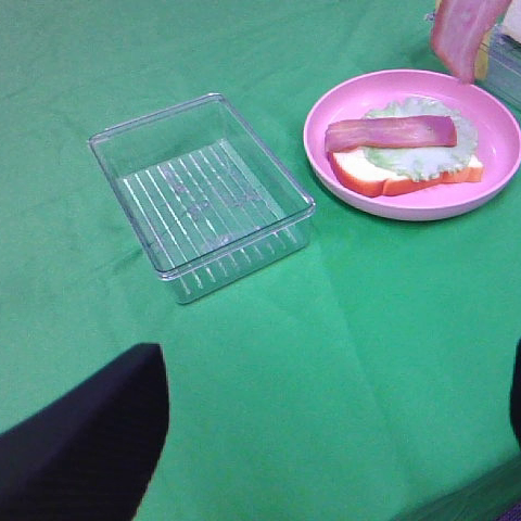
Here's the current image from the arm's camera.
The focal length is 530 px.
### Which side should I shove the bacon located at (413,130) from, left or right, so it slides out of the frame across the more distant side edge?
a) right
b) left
a) right

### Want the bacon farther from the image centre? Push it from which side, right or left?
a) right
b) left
b) left

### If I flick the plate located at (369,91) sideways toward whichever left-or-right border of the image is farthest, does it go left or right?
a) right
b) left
b) left

